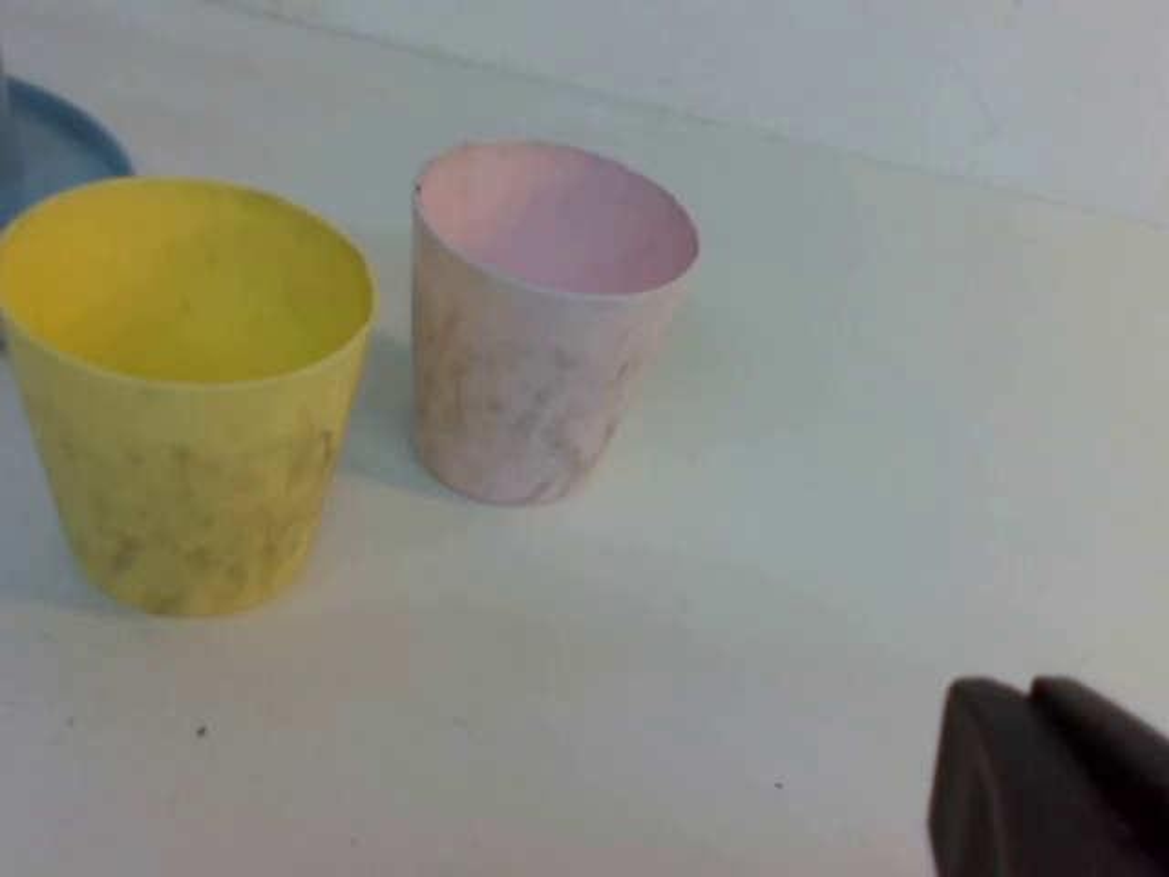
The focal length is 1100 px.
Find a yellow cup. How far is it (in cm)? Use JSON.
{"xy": [185, 391], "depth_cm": 24.4}
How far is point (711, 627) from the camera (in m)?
0.368
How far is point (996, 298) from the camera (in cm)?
58.5
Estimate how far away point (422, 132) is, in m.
0.586
